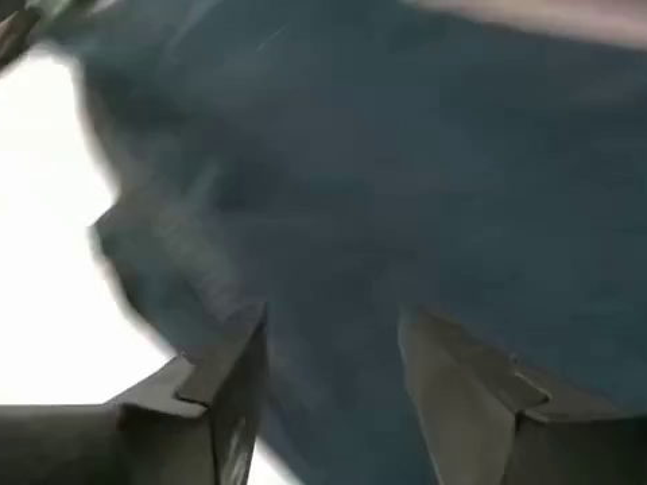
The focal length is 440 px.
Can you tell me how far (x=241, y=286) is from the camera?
250 millimetres

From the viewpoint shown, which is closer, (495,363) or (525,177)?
(495,363)

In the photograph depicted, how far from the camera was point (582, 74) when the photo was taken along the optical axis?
10.06 inches

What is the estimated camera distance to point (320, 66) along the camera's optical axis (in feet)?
1.077

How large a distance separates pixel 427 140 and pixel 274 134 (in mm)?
108

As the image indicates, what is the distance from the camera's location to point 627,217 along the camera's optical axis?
212mm

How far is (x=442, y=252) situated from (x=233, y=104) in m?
0.205

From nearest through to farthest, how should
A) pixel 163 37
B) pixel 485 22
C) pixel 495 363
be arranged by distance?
pixel 495 363 → pixel 485 22 → pixel 163 37

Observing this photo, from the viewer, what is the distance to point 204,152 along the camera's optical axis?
32.5cm

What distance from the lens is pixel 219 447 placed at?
68 mm

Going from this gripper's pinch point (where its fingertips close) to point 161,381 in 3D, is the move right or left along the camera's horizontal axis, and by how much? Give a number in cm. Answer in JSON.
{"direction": "left", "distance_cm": 2.6}

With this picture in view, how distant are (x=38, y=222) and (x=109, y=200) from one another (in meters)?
0.075

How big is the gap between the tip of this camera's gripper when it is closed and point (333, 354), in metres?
0.113

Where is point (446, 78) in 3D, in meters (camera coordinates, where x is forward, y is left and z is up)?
(0.285, -0.078, 0.104)

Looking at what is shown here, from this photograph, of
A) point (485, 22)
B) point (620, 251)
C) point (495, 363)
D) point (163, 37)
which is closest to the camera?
point (495, 363)

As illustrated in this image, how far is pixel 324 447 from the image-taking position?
19.6 centimetres

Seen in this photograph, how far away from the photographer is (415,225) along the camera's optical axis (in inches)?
9.51

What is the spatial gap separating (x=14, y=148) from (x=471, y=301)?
0.458 metres

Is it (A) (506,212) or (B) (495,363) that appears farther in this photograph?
(A) (506,212)

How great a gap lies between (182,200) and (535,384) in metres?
0.275

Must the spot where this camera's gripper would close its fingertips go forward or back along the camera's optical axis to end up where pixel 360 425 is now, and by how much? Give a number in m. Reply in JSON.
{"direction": "forward", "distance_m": 0.087}

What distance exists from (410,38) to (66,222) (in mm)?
299

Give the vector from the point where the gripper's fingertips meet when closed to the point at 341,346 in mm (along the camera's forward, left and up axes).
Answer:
(108, -6, -33)

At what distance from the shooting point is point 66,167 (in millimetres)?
374

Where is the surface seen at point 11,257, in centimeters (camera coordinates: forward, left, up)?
(33.8, 25.7, -1.3)

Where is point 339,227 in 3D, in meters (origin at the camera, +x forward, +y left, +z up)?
(0.254, -0.008, 0.009)
